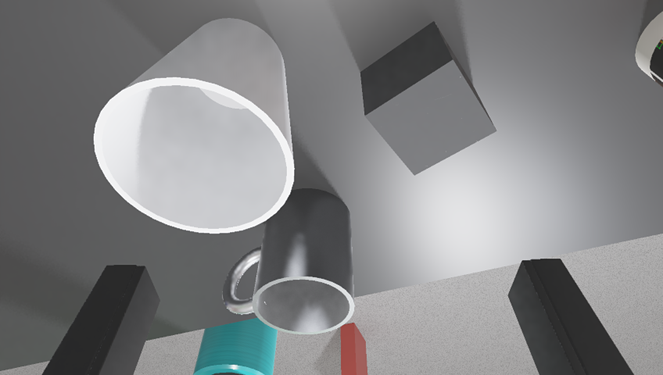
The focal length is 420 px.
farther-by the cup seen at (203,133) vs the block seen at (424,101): 1.3 inches
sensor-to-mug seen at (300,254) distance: 10.4 inches
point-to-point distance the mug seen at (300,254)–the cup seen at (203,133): 3.7 inches
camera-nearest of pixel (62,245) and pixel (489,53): pixel (489,53)
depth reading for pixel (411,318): 81.7 inches
